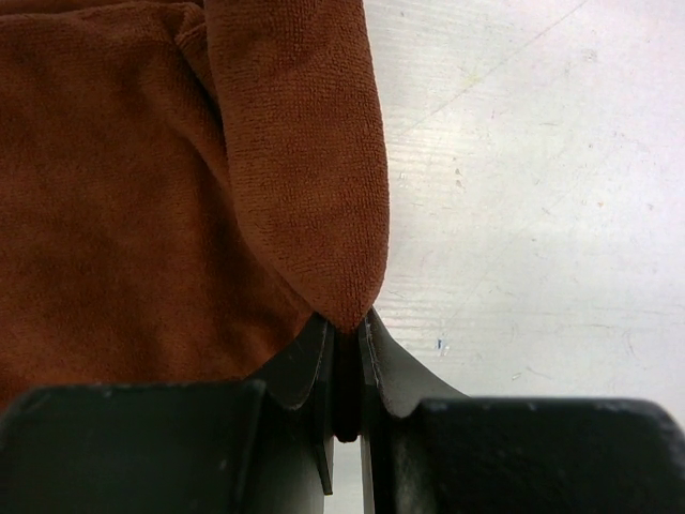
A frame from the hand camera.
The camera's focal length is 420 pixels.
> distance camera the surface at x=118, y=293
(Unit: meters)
0.160 meters
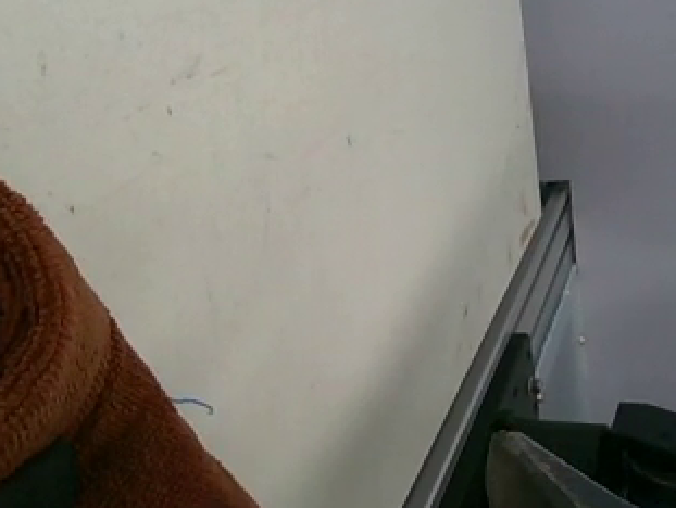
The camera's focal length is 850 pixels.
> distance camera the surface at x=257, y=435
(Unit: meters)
0.256 meters
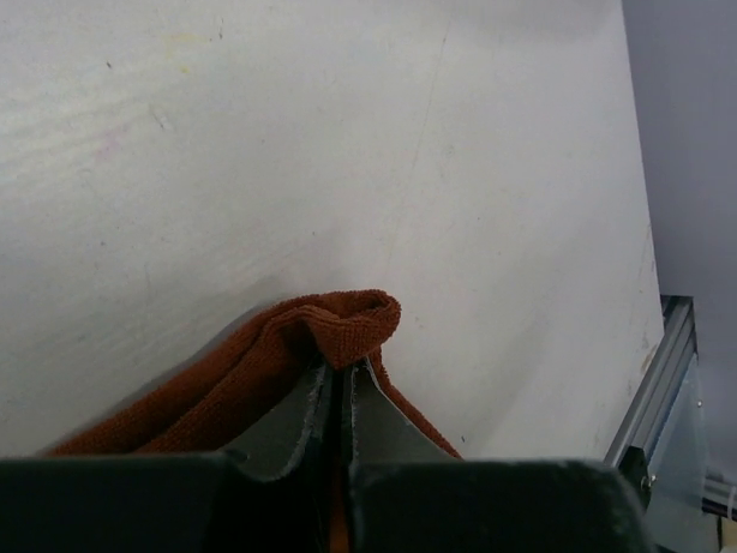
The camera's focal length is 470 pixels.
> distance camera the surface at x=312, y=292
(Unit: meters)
0.173 meters
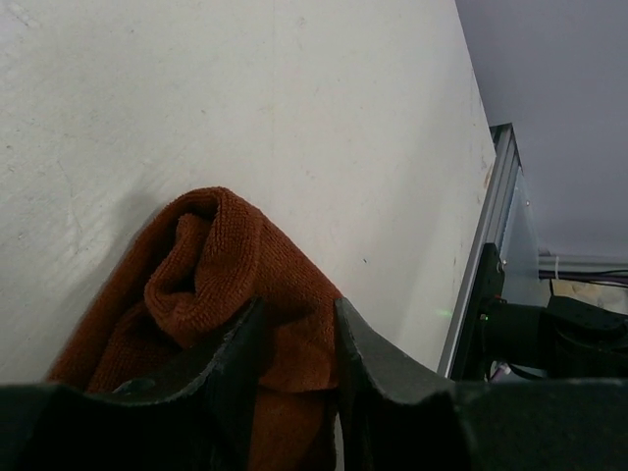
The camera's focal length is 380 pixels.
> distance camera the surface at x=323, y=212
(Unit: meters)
0.220 meters
